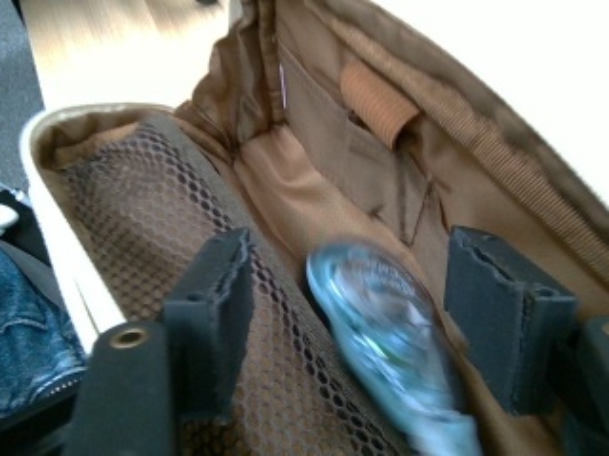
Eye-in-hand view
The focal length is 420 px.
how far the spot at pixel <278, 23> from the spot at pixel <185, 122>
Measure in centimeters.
5.6

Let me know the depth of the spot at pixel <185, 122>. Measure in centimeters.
17.6

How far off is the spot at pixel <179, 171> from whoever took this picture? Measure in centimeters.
14.4

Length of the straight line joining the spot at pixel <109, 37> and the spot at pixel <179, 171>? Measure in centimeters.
18.2

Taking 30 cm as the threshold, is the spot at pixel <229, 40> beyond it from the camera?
no

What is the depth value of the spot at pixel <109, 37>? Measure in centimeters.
26.8

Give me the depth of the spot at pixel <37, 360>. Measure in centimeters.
21.6

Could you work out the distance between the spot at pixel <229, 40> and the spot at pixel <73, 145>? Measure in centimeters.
7.0

